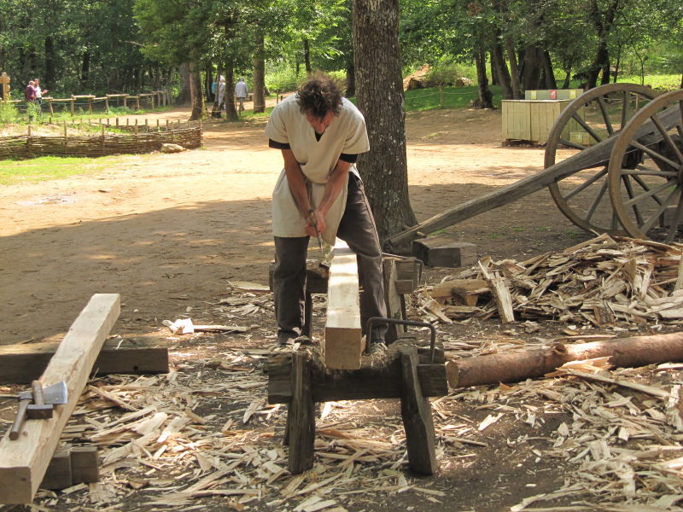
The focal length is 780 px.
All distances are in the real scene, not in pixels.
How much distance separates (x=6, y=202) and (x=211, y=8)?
63.1 feet

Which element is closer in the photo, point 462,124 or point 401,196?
point 401,196

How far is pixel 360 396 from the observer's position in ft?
11.3

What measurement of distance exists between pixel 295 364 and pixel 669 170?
575 centimetres

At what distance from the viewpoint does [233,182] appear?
1449 cm

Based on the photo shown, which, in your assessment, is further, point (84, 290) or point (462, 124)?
point (462, 124)

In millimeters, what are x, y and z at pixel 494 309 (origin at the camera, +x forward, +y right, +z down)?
(6039, 1194, 416)

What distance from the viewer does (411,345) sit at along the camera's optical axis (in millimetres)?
3525

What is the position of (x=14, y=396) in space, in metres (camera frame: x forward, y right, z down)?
(4.57, -1.93, 0.83)

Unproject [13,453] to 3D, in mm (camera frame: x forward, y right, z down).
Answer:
(2861, -1211, 729)

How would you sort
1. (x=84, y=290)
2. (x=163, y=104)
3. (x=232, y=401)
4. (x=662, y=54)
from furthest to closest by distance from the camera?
(x=163, y=104), (x=662, y=54), (x=84, y=290), (x=232, y=401)

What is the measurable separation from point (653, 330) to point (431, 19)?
23.8 meters

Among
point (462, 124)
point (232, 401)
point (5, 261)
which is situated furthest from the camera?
point (462, 124)

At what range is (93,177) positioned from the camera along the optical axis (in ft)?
50.7

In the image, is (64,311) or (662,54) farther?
(662,54)

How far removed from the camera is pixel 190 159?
62.3 ft

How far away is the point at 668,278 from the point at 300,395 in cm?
385

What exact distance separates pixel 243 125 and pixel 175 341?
81.8 ft

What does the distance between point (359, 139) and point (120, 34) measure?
51.9 meters

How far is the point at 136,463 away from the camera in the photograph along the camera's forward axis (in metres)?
3.69

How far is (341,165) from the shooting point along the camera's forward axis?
439cm

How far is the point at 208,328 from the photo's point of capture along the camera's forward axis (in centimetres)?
597

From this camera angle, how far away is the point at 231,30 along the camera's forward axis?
99.0ft
